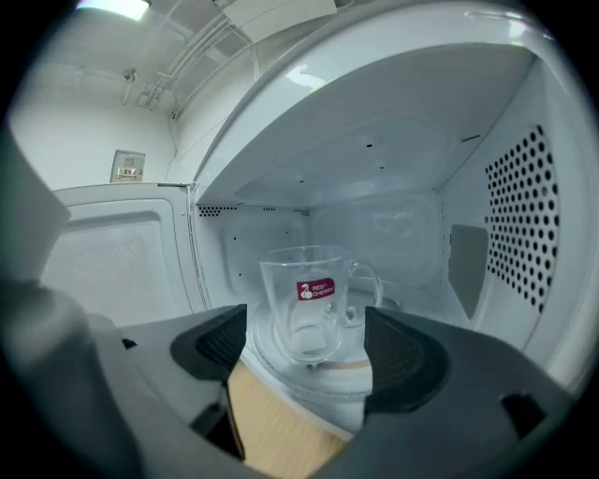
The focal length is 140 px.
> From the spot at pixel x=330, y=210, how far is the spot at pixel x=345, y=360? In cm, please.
28.4 cm
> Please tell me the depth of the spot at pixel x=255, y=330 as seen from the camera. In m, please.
0.163 m
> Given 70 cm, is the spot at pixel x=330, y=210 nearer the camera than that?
yes
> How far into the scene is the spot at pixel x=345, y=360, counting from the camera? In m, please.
0.108 m
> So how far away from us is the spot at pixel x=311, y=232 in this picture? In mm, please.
360 mm
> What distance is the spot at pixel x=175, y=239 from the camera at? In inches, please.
6.0 in
